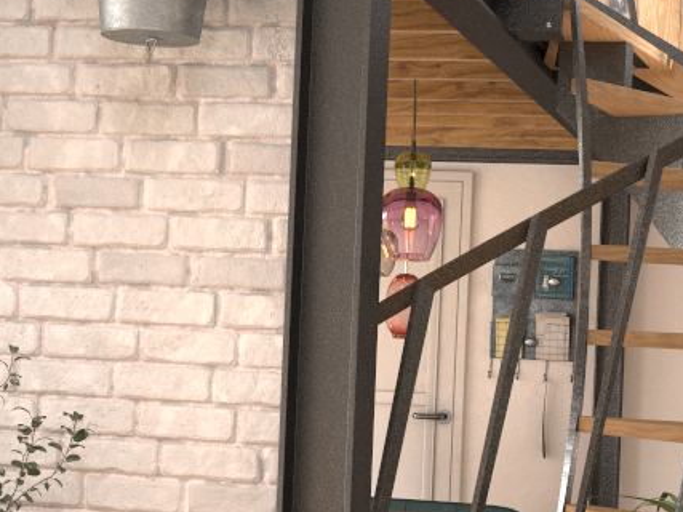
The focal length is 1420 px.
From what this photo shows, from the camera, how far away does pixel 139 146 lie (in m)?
2.75

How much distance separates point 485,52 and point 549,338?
10.9 feet

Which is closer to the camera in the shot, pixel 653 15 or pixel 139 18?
pixel 139 18

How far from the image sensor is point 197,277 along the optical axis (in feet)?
8.90

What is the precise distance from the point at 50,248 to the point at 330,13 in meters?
0.71

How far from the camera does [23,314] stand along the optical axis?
281 cm

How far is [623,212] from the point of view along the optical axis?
23.2 ft

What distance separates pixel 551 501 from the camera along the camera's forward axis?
7.21 meters

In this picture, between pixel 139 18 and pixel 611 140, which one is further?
pixel 611 140

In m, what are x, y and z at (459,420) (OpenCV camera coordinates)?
(0.61, 0.85, 7.33)

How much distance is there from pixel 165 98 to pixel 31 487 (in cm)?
79

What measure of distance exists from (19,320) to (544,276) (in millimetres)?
4700

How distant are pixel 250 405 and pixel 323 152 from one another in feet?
1.61

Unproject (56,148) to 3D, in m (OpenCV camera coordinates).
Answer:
(-0.54, -0.21, 2.80)

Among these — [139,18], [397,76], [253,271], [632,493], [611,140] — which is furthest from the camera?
[632,493]

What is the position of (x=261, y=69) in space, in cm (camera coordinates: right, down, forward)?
(-15, -35, 269)

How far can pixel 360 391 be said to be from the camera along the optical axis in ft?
8.35

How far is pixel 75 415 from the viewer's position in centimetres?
265

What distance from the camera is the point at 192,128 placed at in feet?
8.94

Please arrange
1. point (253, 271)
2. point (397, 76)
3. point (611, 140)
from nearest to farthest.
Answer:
point (253, 271)
point (611, 140)
point (397, 76)

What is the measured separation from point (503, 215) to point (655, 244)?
80 centimetres

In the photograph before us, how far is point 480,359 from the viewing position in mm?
7343

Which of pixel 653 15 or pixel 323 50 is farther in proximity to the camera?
pixel 653 15
